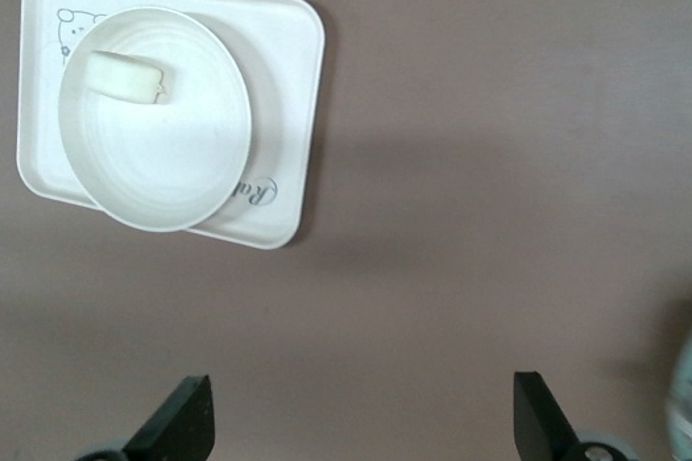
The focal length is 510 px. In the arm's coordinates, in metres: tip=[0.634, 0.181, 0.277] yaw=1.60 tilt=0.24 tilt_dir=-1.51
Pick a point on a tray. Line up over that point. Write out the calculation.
Tray: pixel (286, 52)
Where the gripper would land: (459, 227)
Offset right in the image ≈ -0.149 m
Offset up in the image ≈ 0.151 m
Image right, in the arm's axes = (cos(yaw), sin(yaw)) = (cos(1.60), sin(1.60)) = (-0.029, 1.000)
Image up, in the arm's axes = (-sin(yaw), cos(yaw)) = (-1.000, -0.029)
Move = offset right · image right + offset up · image up = -0.149 · (-0.029, 1.000) + 0.151 · (-1.000, -0.029) = (-0.147, -0.153) m
New position = tip + move = (0.634, 0.181) + (-0.147, -0.153) = (0.487, 0.028) m
Distance to move = √((-0.147)² + (-0.153)²) = 0.212 m
Lined up to begin with (within 0.02 m)? 0.212 ≥ 0.02, so no
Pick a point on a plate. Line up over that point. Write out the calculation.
Plate: pixel (164, 149)
Where the gripper would land: (459, 227)
Offset right in the image ≈ -0.278 m
Offset up in the image ≈ 0.069 m
Image right, in the arm's axes = (cos(yaw), sin(yaw)) = (cos(1.60), sin(1.60)) = (-0.029, 1.000)
Image up, in the arm's axes = (-sin(yaw), cos(yaw)) = (-1.000, -0.029)
Move = offset right · image right + offset up · image up = -0.278 · (-0.029, 1.000) + 0.069 · (-1.000, -0.029) = (-0.061, -0.280) m
New position = tip + move = (0.634, 0.181) + (-0.061, -0.280) = (0.573, -0.099) m
Distance to move = √((-0.061)² + (-0.280)²) = 0.287 m
Lined up to begin with (within 0.02 m)? 0.287 ≥ 0.02, so no
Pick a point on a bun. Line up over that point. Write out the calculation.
Bun: pixel (125, 77)
Where the gripper would land: (459, 227)
Offset right in the image ≈ -0.296 m
Offset up in the image ≈ 0.135 m
Image right, in the arm's axes = (cos(yaw), sin(yaw)) = (cos(1.60), sin(1.60)) = (-0.029, 1.000)
Image up, in the arm's axes = (-sin(yaw), cos(yaw)) = (-1.000, -0.029)
Move = offset right · image right + offset up · image up = -0.296 · (-0.029, 1.000) + 0.135 · (-1.000, -0.029) = (-0.126, -0.300) m
New position = tip + move = (0.634, 0.181) + (-0.126, -0.300) = (0.508, -0.119) m
Distance to move = √((-0.126)² + (-0.300)²) = 0.325 m
Lined up to begin with (within 0.02 m)? 0.325 ≥ 0.02, so no
